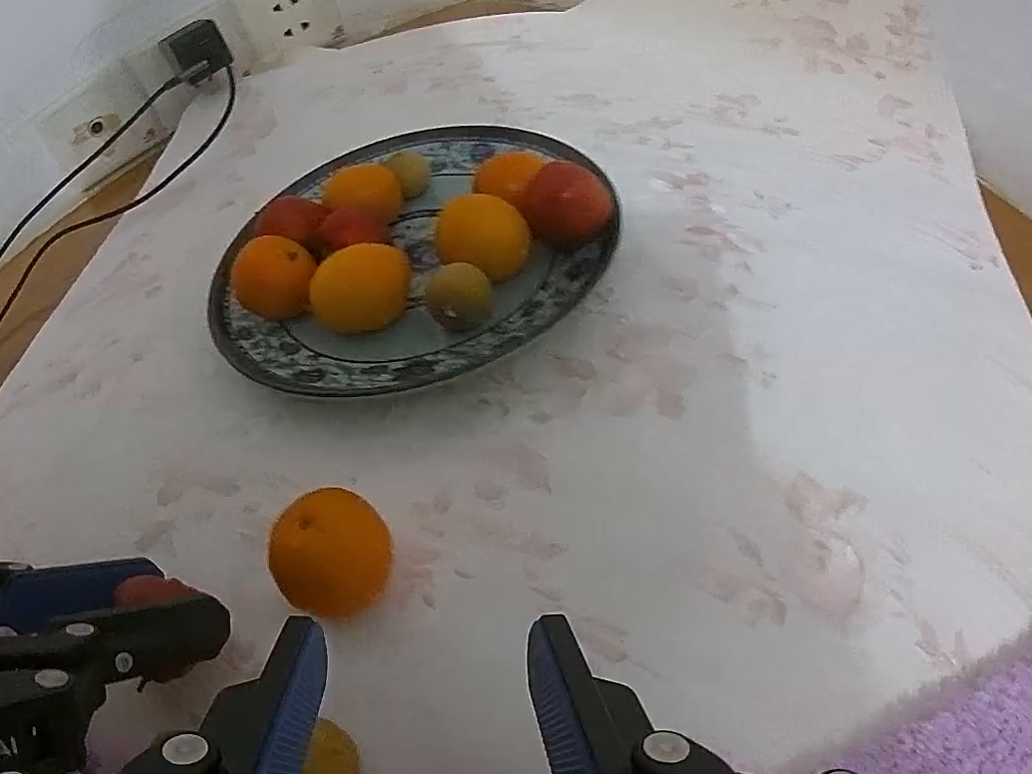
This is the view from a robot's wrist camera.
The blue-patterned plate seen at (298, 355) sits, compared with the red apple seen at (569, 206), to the left in the photo.
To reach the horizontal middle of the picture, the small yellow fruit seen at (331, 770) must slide right.
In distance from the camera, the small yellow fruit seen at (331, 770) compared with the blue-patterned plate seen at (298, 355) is closer.
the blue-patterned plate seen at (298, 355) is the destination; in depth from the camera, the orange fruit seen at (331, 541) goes farther
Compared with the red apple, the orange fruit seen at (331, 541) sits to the left in the photo.
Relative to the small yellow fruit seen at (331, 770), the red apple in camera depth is farther.
